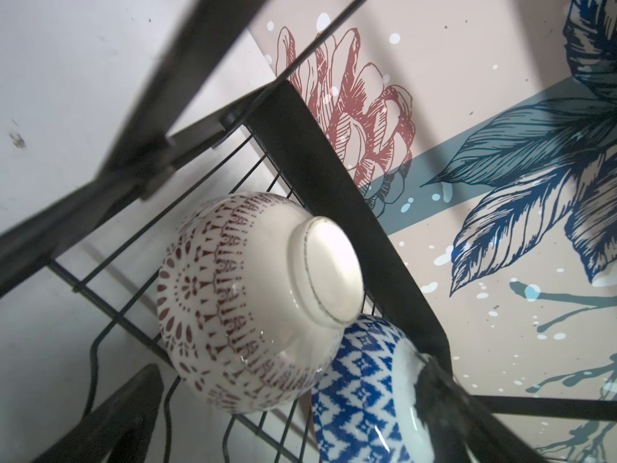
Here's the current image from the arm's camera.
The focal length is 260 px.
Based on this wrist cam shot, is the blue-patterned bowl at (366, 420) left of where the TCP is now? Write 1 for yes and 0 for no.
0
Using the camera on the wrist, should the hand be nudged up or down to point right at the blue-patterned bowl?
Down
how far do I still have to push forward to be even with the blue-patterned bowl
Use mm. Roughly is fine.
24 millimetres
